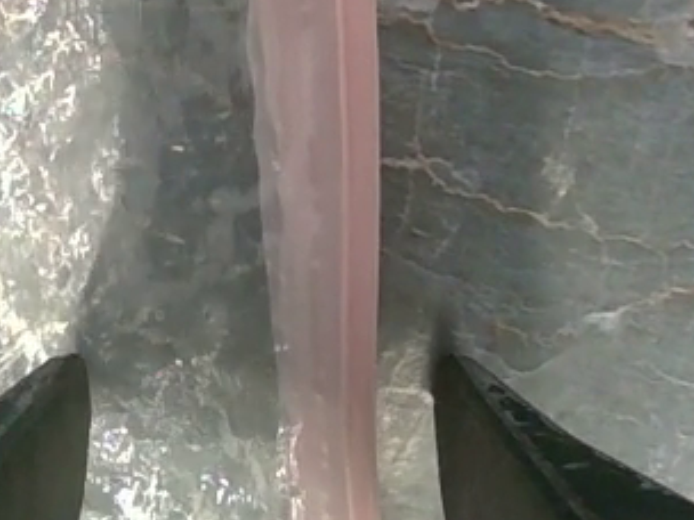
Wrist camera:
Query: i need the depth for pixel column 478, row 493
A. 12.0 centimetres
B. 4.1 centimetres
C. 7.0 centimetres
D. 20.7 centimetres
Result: A. 12.0 centimetres
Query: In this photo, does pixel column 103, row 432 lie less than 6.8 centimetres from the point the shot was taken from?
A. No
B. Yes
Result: A. No
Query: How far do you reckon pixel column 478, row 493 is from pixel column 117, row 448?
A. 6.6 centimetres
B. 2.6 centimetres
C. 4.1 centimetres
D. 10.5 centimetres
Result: A. 6.6 centimetres
